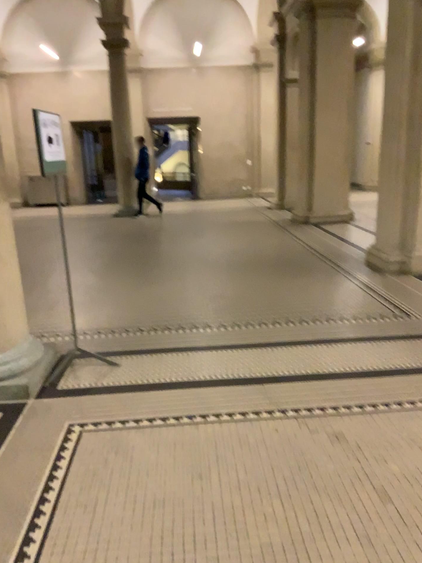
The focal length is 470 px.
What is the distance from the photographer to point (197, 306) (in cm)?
494

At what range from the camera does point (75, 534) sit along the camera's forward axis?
79.3 inches

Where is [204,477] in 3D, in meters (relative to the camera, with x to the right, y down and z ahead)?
(-0.04, 0.96, 2.34)

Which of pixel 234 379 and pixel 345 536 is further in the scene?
pixel 234 379

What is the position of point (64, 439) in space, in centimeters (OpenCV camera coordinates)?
(-83, 90, 270)

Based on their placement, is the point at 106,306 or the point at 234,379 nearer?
the point at 234,379

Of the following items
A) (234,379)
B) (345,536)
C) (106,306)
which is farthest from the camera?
(106,306)

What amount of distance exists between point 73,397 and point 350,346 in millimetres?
2175

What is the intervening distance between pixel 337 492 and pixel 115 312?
3.07 meters

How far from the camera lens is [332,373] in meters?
3.40

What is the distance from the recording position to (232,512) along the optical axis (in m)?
2.10

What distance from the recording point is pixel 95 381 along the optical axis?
3356 millimetres

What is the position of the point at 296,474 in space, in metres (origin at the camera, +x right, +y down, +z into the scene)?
(0.42, 0.95, 2.33)

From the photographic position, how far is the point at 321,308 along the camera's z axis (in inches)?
188

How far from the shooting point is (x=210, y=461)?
246cm

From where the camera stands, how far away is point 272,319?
178 inches

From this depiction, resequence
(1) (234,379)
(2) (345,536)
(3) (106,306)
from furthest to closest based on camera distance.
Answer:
(3) (106,306)
(1) (234,379)
(2) (345,536)

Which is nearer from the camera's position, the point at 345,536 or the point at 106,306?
the point at 345,536

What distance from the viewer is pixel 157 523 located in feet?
6.74

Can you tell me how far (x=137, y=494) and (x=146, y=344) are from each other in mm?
1888

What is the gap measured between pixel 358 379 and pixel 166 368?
1.39 meters

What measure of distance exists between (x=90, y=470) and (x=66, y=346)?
1732 mm

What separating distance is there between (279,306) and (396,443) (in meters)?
2.42
